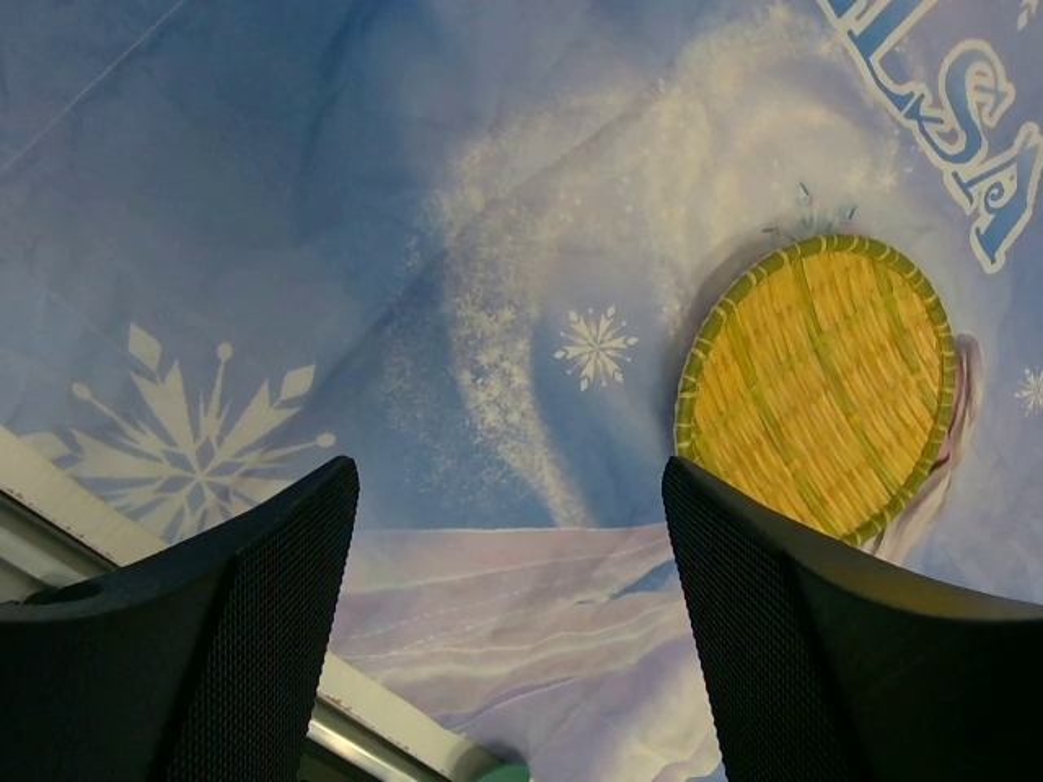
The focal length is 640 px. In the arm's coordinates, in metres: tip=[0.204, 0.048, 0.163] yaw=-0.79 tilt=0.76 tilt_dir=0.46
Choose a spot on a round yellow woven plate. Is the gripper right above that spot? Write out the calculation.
Round yellow woven plate: at (820, 378)
Spot straight below the gripper: (416, 384)
Offset right in the image ~ 0.217 m
Offset up in the image ~ -0.005 m
Image right, in the arm's axes = (cos(yaw), sin(yaw)) = (cos(-0.79), sin(-0.79)) = (0.704, -0.710)
Image up, in the arm's axes = (-sin(yaw), cos(yaw)) = (0.710, 0.704)
Move = offset right * image right + offset up * image up = 0.217 * (0.704, -0.710) + (-0.005) * (0.710, 0.704) = (0.149, -0.158) m
New position = tip + move = (0.204, 0.048) + (0.149, -0.158) = (0.353, -0.110) m
Length of the move = sqrt(0.149**2 + (-0.158)**2) = 0.217 m
Lined up (within 0.02 m)? 0.217 >= 0.02, so no
